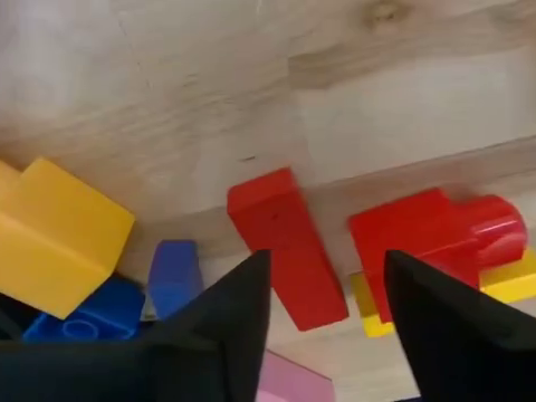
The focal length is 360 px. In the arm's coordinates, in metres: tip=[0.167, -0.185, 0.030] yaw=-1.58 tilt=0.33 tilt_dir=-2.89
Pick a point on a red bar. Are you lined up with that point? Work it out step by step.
Red bar: at (287, 248)
Spot straight below the gripper: (314, 221)
Error right in the picture ≈ -0.010 m
Error up in the picture ≈ -0.011 m
Picture right, in the arm's axes = (cos(yaw), sin(yaw)) = (cos(-1.58), sin(-1.58)) = (-0.009, -1.000)
Picture up, in the arm's axes = (-sin(yaw), cos(yaw)) = (1.000, -0.009)
Move = error right × picture right + error up × picture up = -0.010 × (-0.009, -1.000) + (-0.011) × (1.000, -0.009) = (-0.011, 0.010) m
Goal = tip + move = (0.167, -0.185) + (-0.011, 0.010) = (0.156, -0.175) m
Length of the move = √((-0.011)² + 0.010²) = 0.015 m
Lined up (within 0.02 m)? 0.015 < 0.02, so yes
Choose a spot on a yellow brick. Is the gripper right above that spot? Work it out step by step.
Yellow brick: at (517, 278)
Spot straight below the gripper: (314, 221)
Error right in the picture ≈ 0.079 m
Error up in the picture ≈ -0.027 m
Picture right, in the arm's axes = (cos(yaw), sin(yaw)) = (cos(-1.58), sin(-1.58)) = (-0.009, -1.000)
Picture up, in the arm's axes = (-sin(yaw), cos(yaw)) = (1.000, -0.009)
Move = error right × picture right + error up × picture up = 0.079 × (-0.009, -1.000) + (-0.027) × (1.000, -0.009) = (-0.028, -0.079) m
Goal = tip + move = (0.167, -0.185) + (-0.028, -0.079) = (0.139, -0.264) m
Length of the move = √((-0.028)² + (-0.079)²) = 0.084 m
Lined up (within 0.02 m)? 0.084 ≥ 0.02, so no
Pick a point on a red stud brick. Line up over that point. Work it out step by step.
Red stud brick: at (439, 237)
Spot straight below the gripper: (314, 221)
Error right in the picture ≈ 0.044 m
Error up in the picture ≈ -0.006 m
Picture right, in the arm's axes = (cos(yaw), sin(yaw)) = (cos(-1.58), sin(-1.58)) = (-0.009, -1.000)
Picture up, in the arm's axes = (-sin(yaw), cos(yaw)) = (1.000, -0.009)
Move = error right × picture right + error up × picture up = 0.044 × (-0.009, -1.000) + (-0.006) × (1.000, -0.009) = (-0.006, -0.044) m
Goal = tip + move = (0.167, -0.185) + (-0.006, -0.044) = (0.161, -0.229) m
Length of the move = √((-0.006)² + (-0.044)²) = 0.044 m
Already lined up (within 0.02 m)? 0.044 ≥ 0.02, so no
